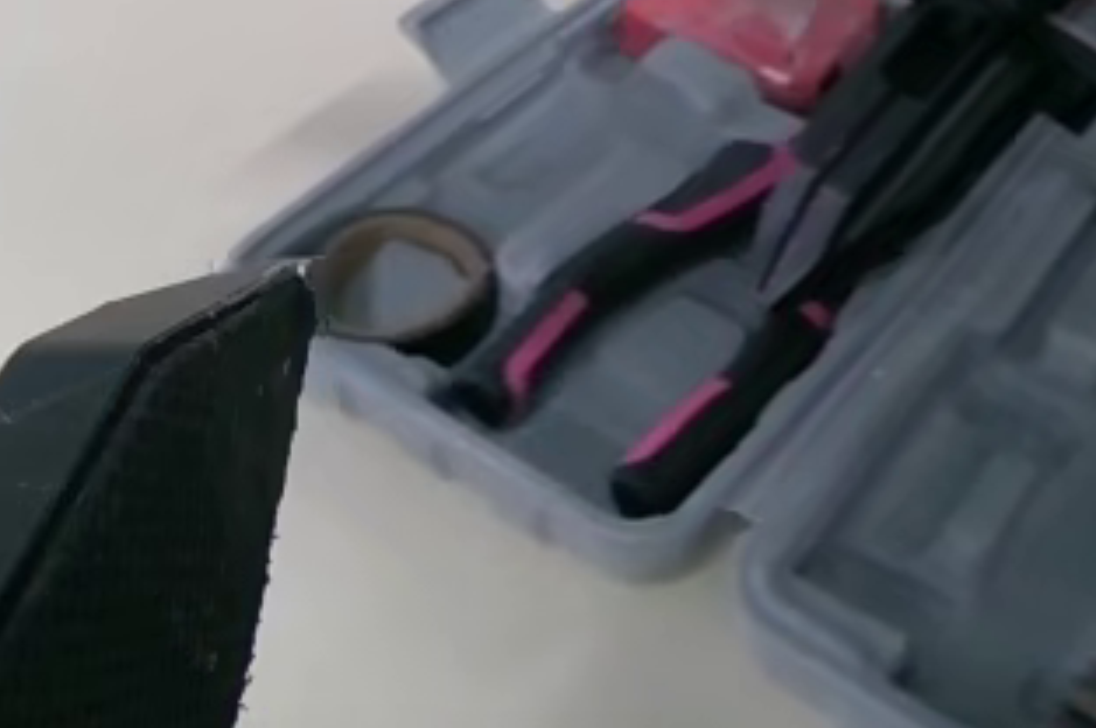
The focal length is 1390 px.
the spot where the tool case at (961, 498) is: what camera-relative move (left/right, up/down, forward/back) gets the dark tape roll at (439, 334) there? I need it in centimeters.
right 10.6cm; down 3.0cm; back 2.5cm
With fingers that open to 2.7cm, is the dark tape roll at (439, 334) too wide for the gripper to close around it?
yes
